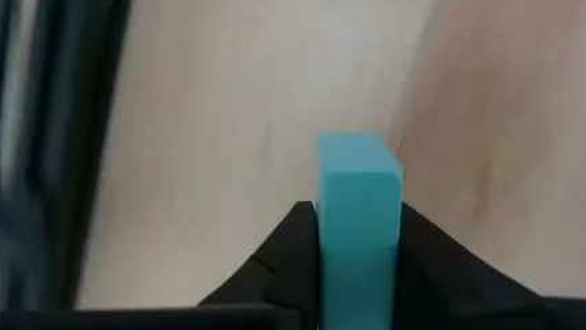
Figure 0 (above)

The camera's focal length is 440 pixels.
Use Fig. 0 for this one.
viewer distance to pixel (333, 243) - 0.080 m
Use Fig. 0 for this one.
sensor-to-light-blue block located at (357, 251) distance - 0.080 m
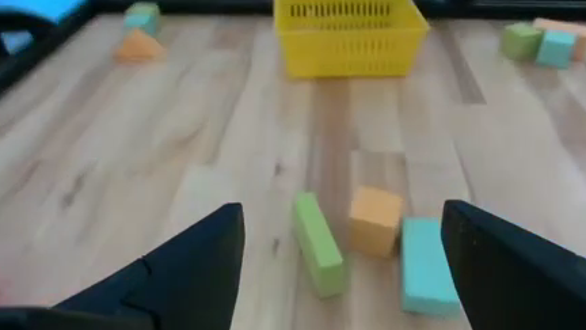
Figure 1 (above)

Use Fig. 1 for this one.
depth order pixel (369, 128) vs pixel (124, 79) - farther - Pixel (124, 79)
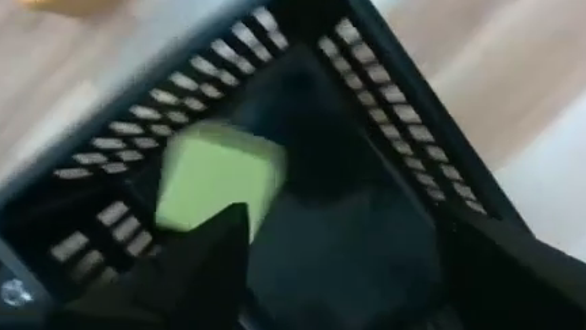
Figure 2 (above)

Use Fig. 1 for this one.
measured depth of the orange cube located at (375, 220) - 0.267 m
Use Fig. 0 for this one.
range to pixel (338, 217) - 0.079 m
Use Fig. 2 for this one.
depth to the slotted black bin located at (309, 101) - 0.156 m
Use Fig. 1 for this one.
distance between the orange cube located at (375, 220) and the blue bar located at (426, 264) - 0.039 m
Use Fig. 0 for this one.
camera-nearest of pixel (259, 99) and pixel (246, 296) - Pixel (246, 296)
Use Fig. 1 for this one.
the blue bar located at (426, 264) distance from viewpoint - 0.258 m
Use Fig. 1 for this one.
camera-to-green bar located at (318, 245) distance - 0.256 m
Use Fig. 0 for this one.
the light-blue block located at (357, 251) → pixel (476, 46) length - 0.074 m
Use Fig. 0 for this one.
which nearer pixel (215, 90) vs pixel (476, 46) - Pixel (476, 46)
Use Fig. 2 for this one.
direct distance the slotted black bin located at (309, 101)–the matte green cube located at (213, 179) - 0.048 m
